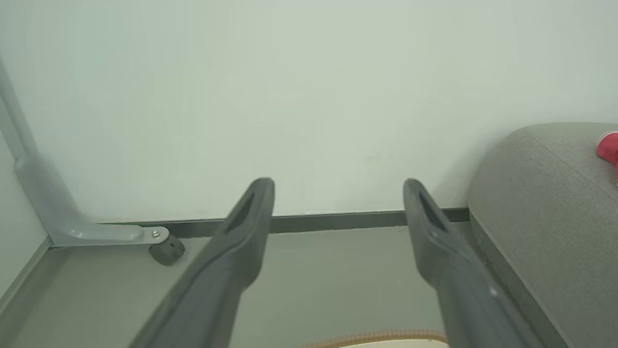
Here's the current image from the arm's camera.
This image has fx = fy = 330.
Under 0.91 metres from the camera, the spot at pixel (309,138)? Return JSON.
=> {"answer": true}
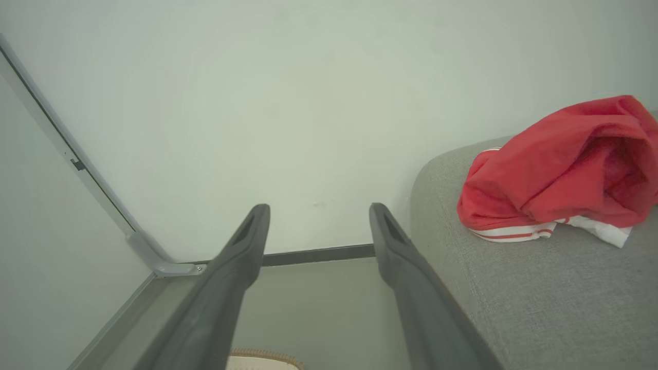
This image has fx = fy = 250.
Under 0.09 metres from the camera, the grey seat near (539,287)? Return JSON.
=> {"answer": false}
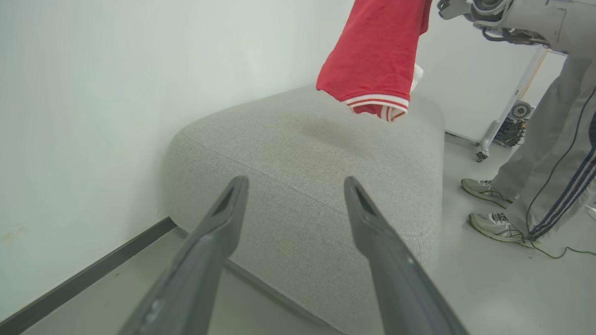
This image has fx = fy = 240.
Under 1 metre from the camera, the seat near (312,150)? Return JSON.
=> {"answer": true}
